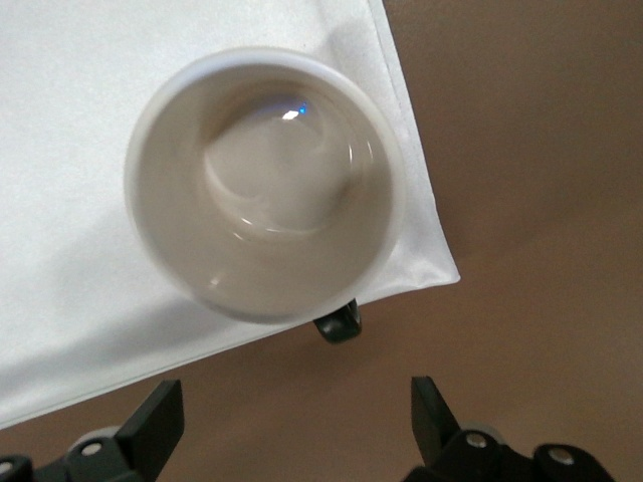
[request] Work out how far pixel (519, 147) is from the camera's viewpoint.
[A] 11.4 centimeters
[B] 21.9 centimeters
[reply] B
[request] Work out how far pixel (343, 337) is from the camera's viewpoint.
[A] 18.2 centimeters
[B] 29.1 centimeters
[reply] A
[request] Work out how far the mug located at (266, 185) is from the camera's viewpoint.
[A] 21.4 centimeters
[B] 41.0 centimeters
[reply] A
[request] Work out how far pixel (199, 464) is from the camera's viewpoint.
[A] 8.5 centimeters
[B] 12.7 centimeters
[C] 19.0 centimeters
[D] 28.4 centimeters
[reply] D
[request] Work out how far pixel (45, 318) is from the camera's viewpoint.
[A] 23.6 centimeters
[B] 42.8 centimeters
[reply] A
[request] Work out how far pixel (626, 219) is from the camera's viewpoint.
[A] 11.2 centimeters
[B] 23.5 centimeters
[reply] B
